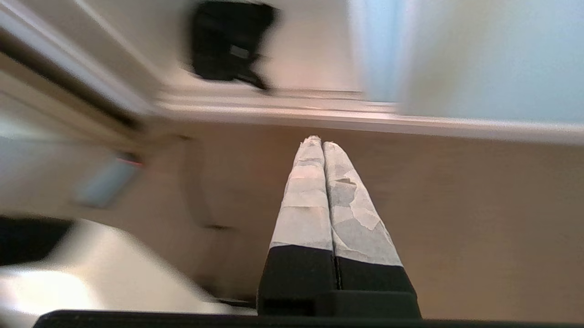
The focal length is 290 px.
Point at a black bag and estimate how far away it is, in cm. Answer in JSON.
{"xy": [230, 25], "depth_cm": 103.0}
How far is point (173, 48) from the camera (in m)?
1.155
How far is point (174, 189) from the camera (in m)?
1.074
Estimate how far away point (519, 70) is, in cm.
61.0
